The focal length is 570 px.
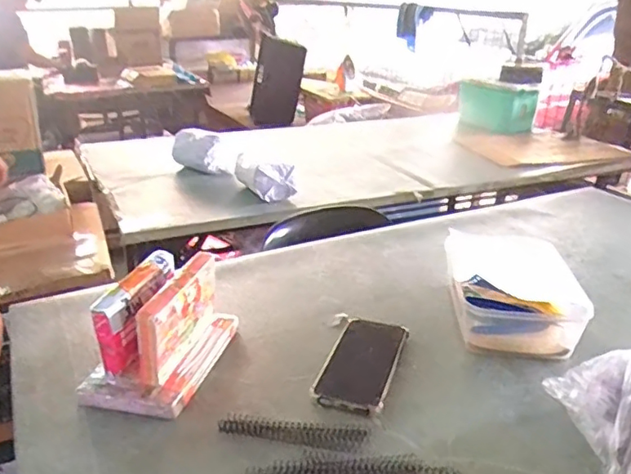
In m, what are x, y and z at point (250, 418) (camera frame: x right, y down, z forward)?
(-0.070, 0.194, 0.615)

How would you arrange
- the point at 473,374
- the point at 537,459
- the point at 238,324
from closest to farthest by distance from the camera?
the point at 537,459, the point at 473,374, the point at 238,324

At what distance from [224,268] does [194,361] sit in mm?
286

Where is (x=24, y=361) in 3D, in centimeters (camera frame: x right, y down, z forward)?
(-36.9, 15.8, 72.8)

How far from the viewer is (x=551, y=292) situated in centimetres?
77.7

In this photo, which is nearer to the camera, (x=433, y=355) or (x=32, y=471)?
(x=32, y=471)

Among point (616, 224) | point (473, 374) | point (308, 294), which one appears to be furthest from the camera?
point (616, 224)

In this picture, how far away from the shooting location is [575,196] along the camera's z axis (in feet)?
4.395

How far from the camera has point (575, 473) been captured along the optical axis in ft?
1.814

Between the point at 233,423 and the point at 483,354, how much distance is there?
341mm

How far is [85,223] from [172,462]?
4.190 ft

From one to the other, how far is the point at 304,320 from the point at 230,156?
1294 mm

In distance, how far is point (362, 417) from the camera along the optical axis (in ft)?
2.037

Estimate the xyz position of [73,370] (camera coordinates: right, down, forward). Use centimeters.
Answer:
(-29.1, 16.0, 68.9)

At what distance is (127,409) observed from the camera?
0.636 m

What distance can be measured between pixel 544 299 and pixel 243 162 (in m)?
1.207

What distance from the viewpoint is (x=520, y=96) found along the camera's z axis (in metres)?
2.642

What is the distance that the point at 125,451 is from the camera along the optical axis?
0.597 meters

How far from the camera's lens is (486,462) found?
56.6cm

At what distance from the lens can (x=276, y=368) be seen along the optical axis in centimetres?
69.6

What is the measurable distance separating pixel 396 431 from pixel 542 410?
0.172 meters

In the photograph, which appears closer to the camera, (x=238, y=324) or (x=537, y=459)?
(x=537, y=459)
